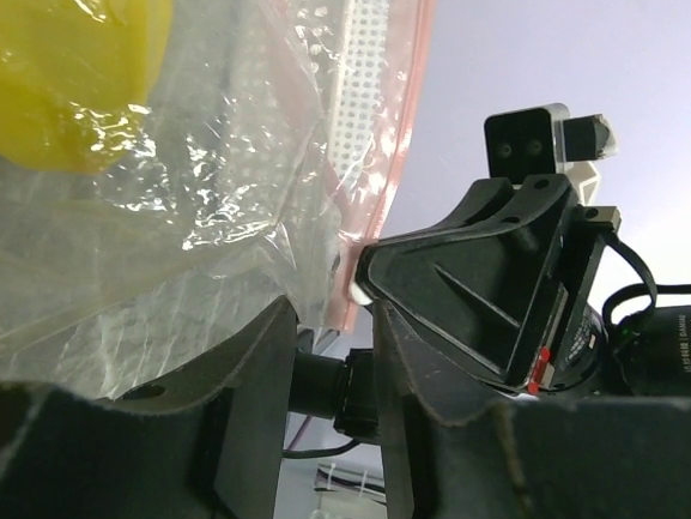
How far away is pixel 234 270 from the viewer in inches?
14.43

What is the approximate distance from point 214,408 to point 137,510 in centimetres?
1.7

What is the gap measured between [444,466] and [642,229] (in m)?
0.765

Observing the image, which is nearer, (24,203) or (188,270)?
(24,203)

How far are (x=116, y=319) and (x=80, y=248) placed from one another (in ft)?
0.155

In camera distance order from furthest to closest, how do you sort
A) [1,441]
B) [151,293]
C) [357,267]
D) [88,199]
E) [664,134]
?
1. [664,134]
2. [151,293]
3. [88,199]
4. [357,267]
5. [1,441]

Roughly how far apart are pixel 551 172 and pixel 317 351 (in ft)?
1.566

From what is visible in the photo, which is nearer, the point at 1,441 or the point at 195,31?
the point at 1,441

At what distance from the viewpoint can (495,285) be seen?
0.199m

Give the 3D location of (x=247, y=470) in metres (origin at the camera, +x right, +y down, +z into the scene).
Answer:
(-0.017, 0.036, 0.080)

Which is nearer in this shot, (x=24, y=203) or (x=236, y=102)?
(x=24, y=203)

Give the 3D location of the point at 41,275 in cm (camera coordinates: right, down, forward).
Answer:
(-12.4, 0.6, 19.1)

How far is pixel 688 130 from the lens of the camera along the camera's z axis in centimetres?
65.2

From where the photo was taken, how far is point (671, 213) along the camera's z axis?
66.6 cm

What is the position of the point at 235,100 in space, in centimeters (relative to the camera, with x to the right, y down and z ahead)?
(-7.3, -10.6, 30.9)

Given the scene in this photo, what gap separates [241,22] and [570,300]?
26.2 centimetres

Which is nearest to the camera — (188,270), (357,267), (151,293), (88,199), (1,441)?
(1,441)

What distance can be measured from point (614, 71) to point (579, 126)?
1.790 ft

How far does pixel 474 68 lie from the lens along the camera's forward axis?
0.711 m

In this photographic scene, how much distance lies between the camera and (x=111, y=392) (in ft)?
0.804

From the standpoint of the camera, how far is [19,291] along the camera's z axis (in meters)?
0.182

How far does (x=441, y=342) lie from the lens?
0.175 meters

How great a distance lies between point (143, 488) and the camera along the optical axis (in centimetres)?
4.9
